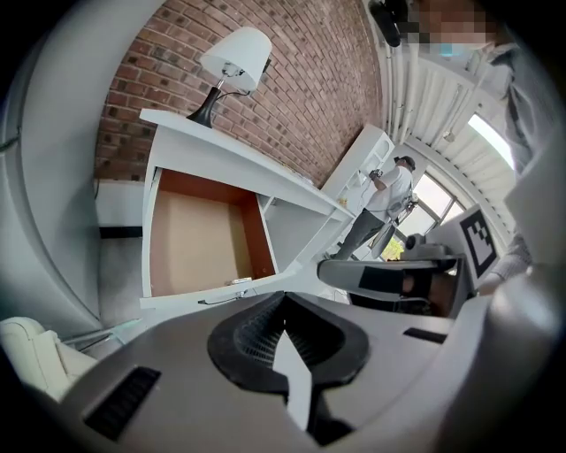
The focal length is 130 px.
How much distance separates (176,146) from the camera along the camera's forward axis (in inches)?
7.00

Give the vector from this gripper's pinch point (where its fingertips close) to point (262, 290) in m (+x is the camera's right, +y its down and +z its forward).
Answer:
(-0.163, 0.436, 0.803)

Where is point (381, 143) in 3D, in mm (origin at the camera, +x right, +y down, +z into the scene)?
(1338, -1098, 1412)

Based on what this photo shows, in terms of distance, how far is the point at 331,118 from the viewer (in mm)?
1085

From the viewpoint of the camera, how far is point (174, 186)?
0.303 m

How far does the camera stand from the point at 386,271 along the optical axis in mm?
87

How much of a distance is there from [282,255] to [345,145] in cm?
168.5

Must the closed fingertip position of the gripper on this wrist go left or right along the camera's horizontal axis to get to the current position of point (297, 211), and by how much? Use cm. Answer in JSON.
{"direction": "right", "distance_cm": 9.6}

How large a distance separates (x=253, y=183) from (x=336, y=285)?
30.6 cm

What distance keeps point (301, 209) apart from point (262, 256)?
633 millimetres

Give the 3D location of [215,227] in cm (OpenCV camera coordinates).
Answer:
(-20.7, 1.1, 38.0)

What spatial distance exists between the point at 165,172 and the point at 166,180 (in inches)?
1.14

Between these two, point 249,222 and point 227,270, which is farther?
point 249,222

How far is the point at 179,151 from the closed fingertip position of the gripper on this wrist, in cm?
27.9

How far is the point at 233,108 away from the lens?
1.911 feet

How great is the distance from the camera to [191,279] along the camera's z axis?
269 millimetres

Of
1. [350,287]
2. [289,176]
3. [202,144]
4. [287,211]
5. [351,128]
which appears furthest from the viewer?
[351,128]

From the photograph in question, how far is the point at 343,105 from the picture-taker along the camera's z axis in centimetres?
104.6

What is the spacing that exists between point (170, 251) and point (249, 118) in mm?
841

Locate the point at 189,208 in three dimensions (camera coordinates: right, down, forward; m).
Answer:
(-0.272, -0.046, 0.340)

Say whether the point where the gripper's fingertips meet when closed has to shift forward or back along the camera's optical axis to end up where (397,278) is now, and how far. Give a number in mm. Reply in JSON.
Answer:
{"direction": "back", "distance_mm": 29}

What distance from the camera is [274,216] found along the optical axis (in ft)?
3.687

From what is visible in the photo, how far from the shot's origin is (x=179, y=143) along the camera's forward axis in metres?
0.179

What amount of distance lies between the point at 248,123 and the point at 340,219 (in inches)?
36.54

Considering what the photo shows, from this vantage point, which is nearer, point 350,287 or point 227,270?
point 350,287

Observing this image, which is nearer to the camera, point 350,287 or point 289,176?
point 350,287

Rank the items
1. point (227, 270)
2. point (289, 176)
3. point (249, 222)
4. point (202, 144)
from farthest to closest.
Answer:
point (249, 222)
point (227, 270)
point (289, 176)
point (202, 144)
